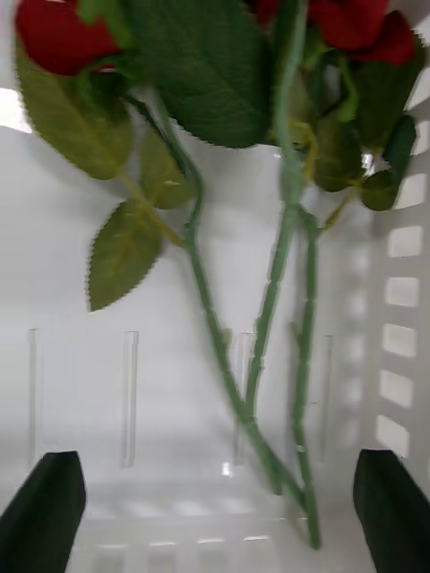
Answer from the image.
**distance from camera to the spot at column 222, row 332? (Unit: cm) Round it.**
19 cm or so.

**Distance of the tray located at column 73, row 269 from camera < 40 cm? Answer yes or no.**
yes

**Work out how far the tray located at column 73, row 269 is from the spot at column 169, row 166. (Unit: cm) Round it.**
Somewhere around 7 cm.

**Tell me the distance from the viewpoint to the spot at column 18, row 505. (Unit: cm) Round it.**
It's about 8 cm away.

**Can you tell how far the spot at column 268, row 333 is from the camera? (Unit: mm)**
The spot at column 268, row 333 sits about 194 mm away.

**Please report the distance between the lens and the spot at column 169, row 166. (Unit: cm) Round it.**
15 cm.

